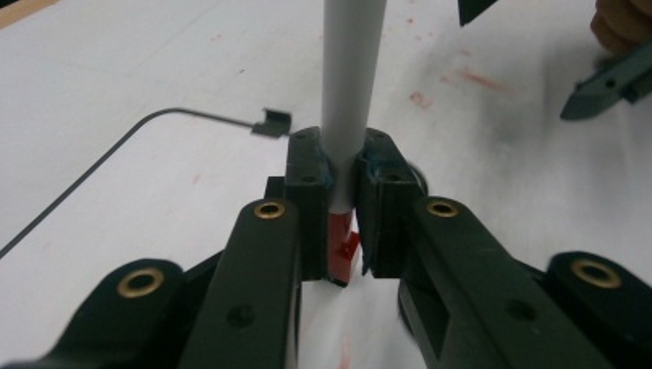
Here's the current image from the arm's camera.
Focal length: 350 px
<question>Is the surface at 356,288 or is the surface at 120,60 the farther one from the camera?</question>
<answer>The surface at 120,60 is deeper.</answer>
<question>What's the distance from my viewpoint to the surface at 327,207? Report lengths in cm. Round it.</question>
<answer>Looks like 8 centimeters.</answer>
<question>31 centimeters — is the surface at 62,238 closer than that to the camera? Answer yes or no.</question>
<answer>Yes.</answer>
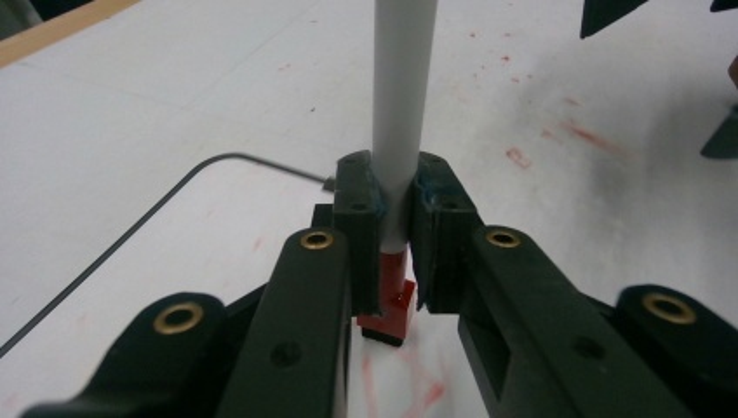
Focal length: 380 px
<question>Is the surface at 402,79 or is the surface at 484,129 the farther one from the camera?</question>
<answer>The surface at 484,129 is deeper.</answer>
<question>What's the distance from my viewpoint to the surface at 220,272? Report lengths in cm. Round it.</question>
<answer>Looks like 15 centimeters.</answer>
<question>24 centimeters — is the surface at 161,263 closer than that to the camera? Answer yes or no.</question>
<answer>Yes.</answer>
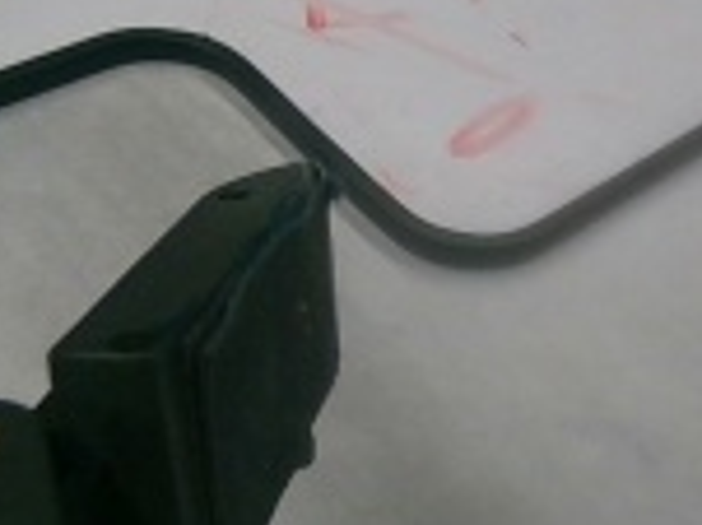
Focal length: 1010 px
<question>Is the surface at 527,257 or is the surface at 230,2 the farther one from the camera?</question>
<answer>The surface at 230,2 is deeper.</answer>
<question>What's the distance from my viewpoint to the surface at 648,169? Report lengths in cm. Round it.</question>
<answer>Looks like 18 centimeters.</answer>
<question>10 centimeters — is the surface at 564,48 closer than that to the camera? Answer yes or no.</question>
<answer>No.</answer>
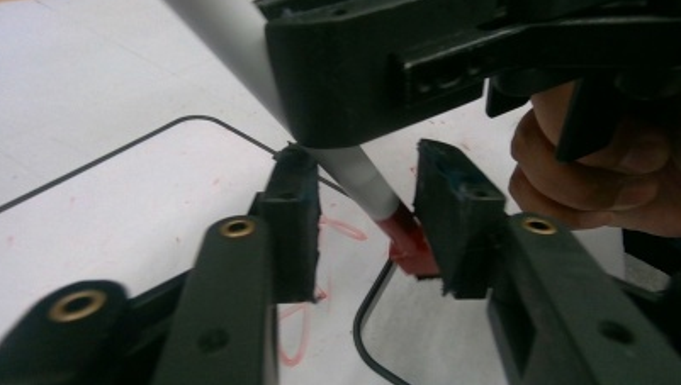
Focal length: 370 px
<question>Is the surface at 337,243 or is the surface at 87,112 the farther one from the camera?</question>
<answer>The surface at 87,112 is deeper.</answer>
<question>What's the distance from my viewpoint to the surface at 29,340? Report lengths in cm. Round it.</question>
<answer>Looks like 5 centimeters.</answer>
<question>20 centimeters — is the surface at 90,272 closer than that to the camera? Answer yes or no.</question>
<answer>Yes.</answer>
